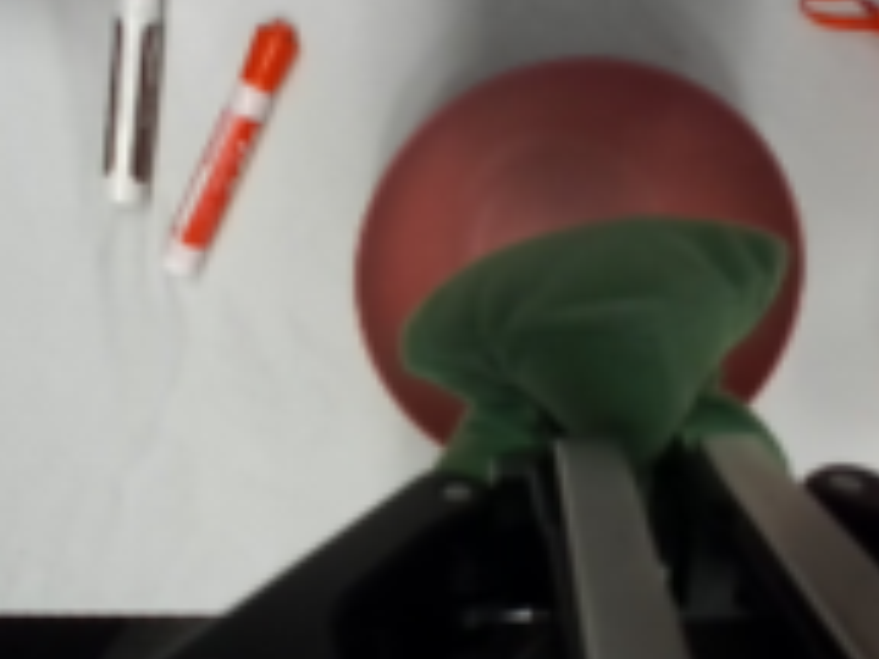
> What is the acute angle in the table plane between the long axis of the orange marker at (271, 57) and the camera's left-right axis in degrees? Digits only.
61
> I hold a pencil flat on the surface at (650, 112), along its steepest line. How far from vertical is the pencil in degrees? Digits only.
27
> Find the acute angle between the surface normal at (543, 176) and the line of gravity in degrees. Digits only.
7
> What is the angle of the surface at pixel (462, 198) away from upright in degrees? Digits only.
57
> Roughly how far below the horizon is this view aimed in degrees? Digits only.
70
